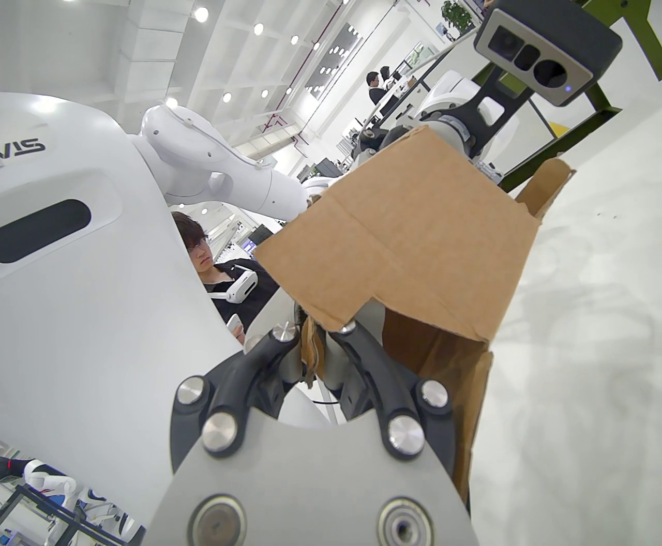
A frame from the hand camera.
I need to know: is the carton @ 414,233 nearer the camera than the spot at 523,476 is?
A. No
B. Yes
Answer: B.
